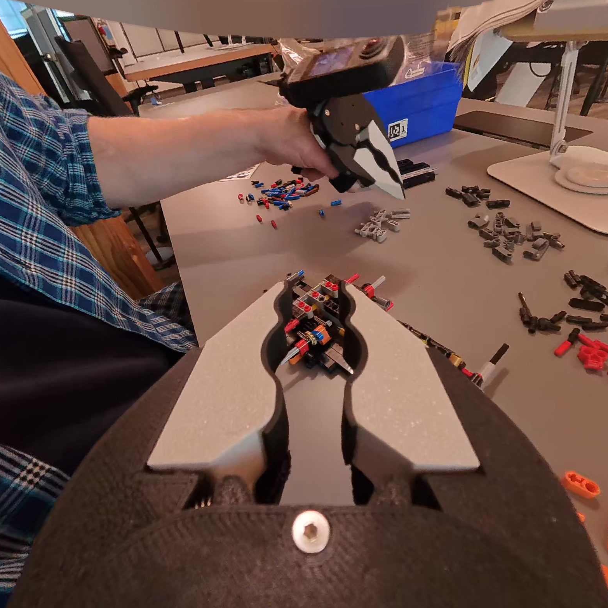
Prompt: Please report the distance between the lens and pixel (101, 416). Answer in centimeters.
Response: about 21.3 centimeters

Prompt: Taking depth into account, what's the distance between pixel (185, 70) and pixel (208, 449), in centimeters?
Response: about 207.1 centimeters

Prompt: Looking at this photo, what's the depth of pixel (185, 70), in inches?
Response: about 64.9 inches

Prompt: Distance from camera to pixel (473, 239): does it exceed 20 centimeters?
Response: yes

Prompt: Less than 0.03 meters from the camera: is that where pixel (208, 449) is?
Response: no

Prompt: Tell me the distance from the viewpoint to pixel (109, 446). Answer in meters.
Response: about 0.067 meters

